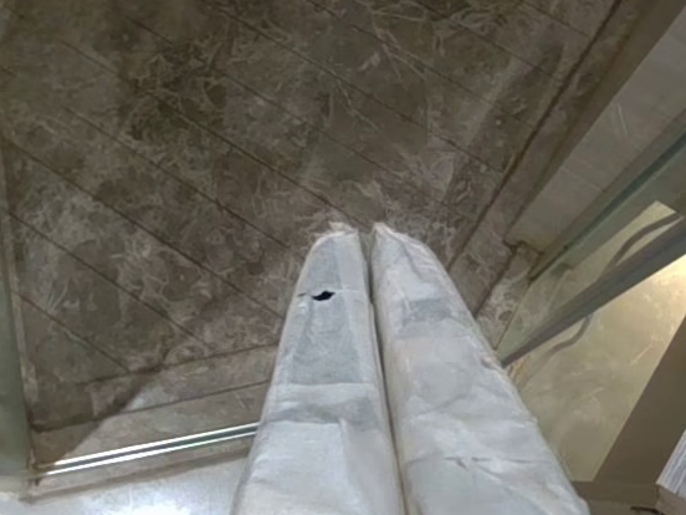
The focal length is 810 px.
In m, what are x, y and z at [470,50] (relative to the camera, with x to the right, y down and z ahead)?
(0.162, -0.264, 1.067)

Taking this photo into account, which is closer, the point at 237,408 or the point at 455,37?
the point at 237,408

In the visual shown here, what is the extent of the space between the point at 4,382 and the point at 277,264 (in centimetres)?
33.5

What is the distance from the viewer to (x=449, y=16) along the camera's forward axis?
3.537 feet

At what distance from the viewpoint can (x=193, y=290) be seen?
94.9cm

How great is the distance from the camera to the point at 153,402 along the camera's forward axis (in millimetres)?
915

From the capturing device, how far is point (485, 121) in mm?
1042

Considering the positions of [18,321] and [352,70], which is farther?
[352,70]

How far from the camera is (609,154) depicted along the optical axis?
28.49 inches

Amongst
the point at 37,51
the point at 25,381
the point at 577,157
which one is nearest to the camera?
the point at 577,157

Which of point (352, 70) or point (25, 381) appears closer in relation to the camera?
point (25, 381)

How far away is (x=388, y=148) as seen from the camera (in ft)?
3.34

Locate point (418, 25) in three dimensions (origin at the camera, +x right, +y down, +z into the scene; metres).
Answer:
(0.095, -0.298, 1.070)

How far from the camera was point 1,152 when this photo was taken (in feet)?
3.21

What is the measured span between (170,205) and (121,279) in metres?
0.11

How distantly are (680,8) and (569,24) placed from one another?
0.56 meters

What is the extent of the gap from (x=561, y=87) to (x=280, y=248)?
0.42 meters

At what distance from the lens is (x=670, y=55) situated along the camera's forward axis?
0.58 metres

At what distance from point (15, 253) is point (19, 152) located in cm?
12.7

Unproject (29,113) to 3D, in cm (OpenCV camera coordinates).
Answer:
(-39.0, -17.7, 99.2)

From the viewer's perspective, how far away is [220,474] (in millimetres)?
911

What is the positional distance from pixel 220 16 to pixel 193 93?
11.4 cm

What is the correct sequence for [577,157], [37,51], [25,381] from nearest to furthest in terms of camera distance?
[577,157], [25,381], [37,51]
